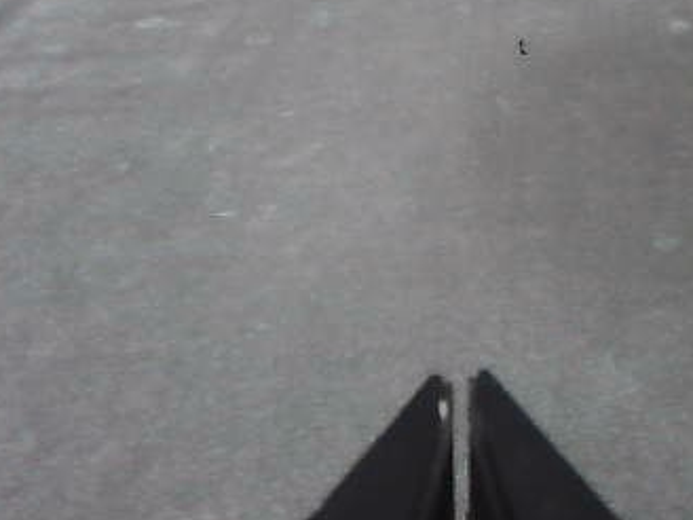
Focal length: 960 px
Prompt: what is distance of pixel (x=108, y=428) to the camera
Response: 12.1 in

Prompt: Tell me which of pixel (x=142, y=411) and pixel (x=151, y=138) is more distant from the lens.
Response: pixel (x=151, y=138)

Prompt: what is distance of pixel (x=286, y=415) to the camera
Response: 11.6 in

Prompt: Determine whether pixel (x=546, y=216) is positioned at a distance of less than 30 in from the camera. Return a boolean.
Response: true

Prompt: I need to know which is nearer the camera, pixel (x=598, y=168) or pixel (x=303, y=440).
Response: pixel (x=303, y=440)

